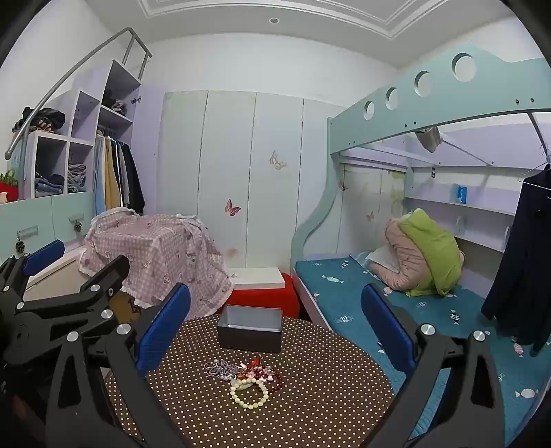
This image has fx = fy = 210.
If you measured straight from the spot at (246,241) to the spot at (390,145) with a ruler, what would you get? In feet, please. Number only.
5.3

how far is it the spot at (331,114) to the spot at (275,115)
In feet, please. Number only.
1.6

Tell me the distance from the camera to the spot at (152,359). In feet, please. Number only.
0.2

